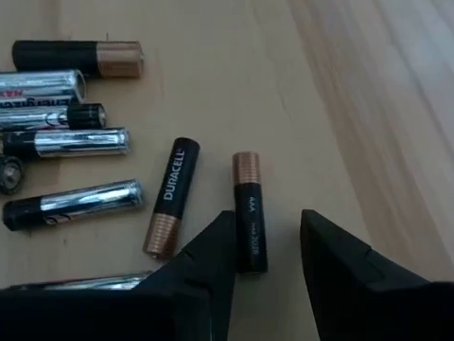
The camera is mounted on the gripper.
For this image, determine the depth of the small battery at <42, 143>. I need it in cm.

11 centimetres

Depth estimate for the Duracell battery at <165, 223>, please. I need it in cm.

10 centimetres

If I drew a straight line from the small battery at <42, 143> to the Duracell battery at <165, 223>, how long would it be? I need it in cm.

5 centimetres

